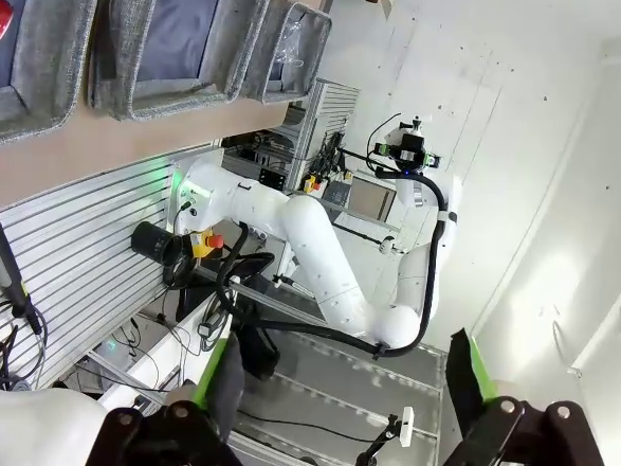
Q1. So how far is the spot at pixel (325,140) from the spot at pixel (459,269) (cm)? A rough figure will do.
A1. around 213 cm

Q2. Estimate, in the real 3D scene, the distance from the baskets at (125,48) to the spot at pixel (525,54). I need it in cm. A rough figure will do.
A2. around 367 cm

Q3. So how far is the spot at pixel (620,144) from the spot at pixel (425,73) (cm)? A rough figure will do.
A3. around 189 cm

Q4. I need the actual distance from the spot at pixel (578,465) to the spot at pixel (418,93), not the on-screen one. I need it in cm. A rough figure will do.
A4. around 371 cm

Q5. distance camera the baskets at (125,48)
I need it in cm. A rough figure will do.
A5. around 35 cm

Q6. Distance of the spot at pixel (459,269) from the lens (cm)? A rough figure will do.
A6. around 363 cm

Q7. How far away from the viewer does the spot at pixel (525,54) sit (cm)? A rough figure will do.
A7. around 291 cm

Q8. Find the depth of the spot at pixel (578,465). I need it in cm. A rough figure will do.
A8. around 6 cm

